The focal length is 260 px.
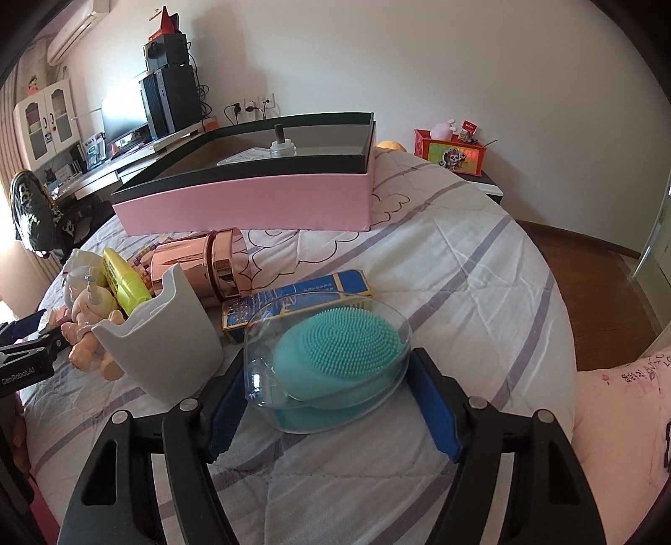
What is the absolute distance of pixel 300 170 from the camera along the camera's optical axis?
0.548ft

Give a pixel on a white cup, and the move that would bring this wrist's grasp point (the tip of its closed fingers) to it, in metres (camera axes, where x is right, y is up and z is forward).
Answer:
(164, 336), offset (-0.069, 0.017, -0.041)

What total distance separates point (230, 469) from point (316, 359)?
0.063 metres

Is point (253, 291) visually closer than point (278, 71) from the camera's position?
Yes

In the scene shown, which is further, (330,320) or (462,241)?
(462,241)

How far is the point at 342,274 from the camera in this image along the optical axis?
139 millimetres

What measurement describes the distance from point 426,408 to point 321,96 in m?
1.407

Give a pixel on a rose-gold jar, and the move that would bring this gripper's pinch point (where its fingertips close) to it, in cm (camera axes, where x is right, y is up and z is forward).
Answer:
(197, 264), offset (-7.1, 4.8, -0.5)

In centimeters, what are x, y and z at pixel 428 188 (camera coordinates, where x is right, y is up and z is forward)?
(10.0, 10.1, 23.8)

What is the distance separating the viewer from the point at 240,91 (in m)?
1.040

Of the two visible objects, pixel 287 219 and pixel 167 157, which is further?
pixel 167 157

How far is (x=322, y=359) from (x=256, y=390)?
0.026 meters

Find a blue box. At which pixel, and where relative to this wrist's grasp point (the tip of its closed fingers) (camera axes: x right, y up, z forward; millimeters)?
(302,298), offset (-15, 31, 0)

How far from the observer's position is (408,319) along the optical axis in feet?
0.425

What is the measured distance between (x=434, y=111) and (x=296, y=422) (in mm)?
1449

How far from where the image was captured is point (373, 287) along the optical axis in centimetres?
14.8

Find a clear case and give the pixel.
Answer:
(331,365)

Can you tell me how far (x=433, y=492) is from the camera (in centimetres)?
6.9

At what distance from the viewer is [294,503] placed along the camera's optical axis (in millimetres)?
72

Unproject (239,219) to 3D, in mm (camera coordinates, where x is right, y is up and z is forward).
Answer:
(-76, 57, 204)

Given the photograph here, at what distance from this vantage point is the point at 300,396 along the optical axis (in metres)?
0.083
